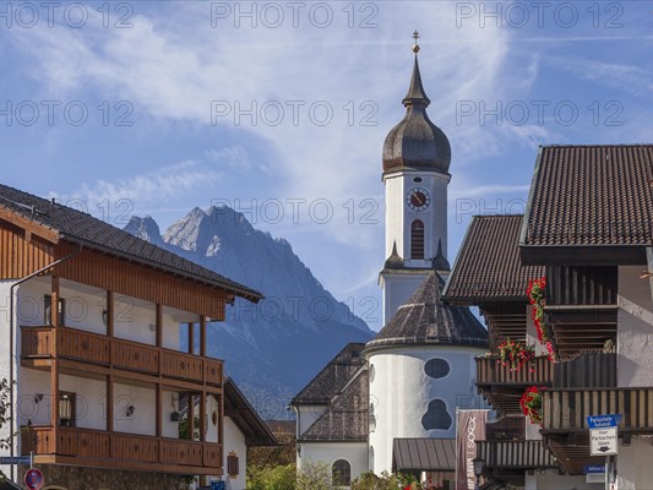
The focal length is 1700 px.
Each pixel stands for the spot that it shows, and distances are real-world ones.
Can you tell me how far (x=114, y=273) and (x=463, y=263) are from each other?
9.25 m

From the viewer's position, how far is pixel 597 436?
24350mm

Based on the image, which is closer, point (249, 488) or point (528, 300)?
point (528, 300)

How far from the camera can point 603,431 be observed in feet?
79.7

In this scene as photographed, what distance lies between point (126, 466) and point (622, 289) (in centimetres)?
1791

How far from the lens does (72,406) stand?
43.5 m

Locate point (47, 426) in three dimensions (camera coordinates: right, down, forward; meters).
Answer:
(-6.67, 4.34, 40.52)

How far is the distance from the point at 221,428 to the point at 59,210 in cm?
949

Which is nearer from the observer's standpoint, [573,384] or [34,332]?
[573,384]

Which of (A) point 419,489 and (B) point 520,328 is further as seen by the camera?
(A) point 419,489

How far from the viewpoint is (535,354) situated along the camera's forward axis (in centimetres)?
4308

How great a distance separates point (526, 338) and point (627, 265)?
14483 millimetres

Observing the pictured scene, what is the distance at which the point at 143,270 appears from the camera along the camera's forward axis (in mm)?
46388

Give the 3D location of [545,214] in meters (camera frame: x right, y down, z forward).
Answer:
(4.12, -0.56, 31.85)

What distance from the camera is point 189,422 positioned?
50.0m

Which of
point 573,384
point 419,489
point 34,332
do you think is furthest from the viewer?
point 419,489

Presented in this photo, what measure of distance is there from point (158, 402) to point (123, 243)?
15.3ft

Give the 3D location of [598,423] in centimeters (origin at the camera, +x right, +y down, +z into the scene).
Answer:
(393, 258, 2452)

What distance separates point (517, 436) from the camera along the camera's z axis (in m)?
48.5

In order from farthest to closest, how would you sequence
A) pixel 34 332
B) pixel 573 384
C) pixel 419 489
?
1. pixel 419 489
2. pixel 34 332
3. pixel 573 384

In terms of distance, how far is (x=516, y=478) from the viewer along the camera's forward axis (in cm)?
4674

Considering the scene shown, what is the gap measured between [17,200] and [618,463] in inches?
812

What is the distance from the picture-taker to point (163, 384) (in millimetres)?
46980
